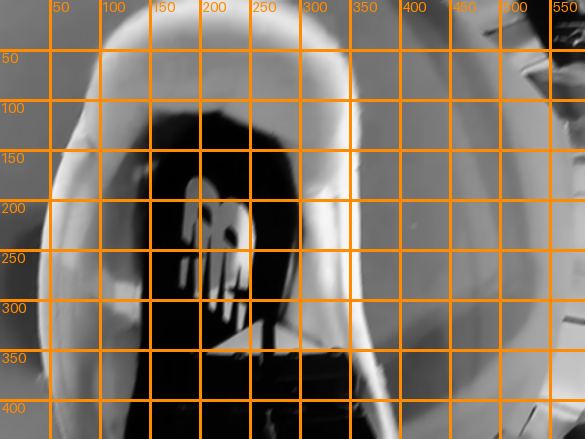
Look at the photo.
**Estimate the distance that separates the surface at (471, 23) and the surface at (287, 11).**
11.4 inches

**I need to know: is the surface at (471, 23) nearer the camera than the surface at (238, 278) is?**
no

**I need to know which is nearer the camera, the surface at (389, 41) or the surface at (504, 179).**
the surface at (389, 41)

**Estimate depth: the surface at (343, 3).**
7.0 inches

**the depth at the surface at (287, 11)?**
6.3 inches

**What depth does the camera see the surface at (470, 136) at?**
8.9 inches

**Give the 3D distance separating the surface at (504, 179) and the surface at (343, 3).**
9.7 inches

